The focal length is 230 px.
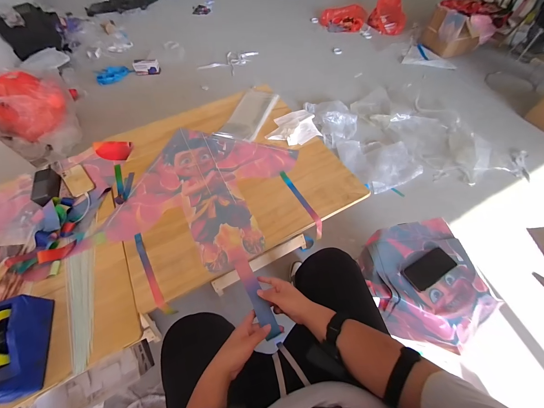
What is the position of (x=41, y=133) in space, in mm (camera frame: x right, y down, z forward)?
(-1524, -469, 1553)

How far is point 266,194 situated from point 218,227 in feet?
0.63

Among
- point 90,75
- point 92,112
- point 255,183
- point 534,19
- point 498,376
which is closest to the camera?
point 255,183

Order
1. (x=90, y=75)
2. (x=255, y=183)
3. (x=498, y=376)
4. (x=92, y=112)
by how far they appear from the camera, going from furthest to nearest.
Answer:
1. (x=90, y=75)
2. (x=92, y=112)
3. (x=498, y=376)
4. (x=255, y=183)

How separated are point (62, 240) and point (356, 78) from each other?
198.2 centimetres

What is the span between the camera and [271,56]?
207.6 cm

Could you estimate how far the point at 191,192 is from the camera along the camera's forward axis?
0.81 metres

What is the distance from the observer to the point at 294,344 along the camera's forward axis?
530 millimetres

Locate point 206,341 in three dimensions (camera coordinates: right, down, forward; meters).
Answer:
(-0.190, 0.399, 0.685)

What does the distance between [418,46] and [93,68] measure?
111.79 inches

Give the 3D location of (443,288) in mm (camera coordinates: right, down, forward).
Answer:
(502, 249, 690)

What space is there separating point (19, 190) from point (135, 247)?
517mm

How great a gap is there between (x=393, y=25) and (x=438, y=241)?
7.241 feet

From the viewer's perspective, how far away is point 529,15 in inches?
56.47

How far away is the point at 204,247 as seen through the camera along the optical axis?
705 mm

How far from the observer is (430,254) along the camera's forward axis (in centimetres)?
73.9

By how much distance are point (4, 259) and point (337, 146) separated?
1572 millimetres

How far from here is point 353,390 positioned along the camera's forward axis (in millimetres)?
414

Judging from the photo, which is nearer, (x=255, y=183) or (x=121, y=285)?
(x=121, y=285)

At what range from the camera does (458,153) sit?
1.37 metres

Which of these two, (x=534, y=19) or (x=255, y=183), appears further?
(x=534, y=19)

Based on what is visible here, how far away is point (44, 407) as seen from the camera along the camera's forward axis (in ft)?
1.72

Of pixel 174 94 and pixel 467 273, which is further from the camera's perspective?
pixel 174 94
